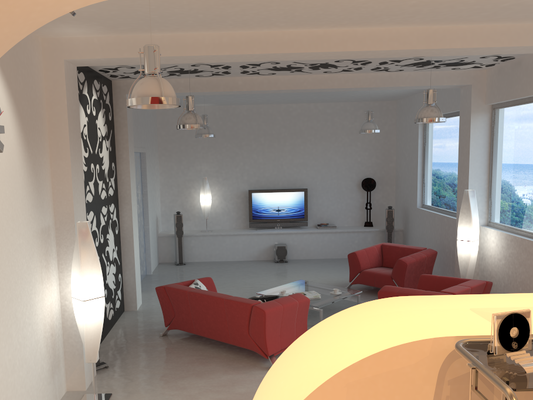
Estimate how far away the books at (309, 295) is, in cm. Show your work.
Opposite edges: (301, 293), (320, 297)
Actual span ≈ 29.7 cm
Apparent span = √((320 - 301)² + (297 - 293)²) = 19 px
Focal length ≈ 520 px
Depth = focal length × actual span / apparent span = 520 × 29.7 / 19 = 812.8 cm
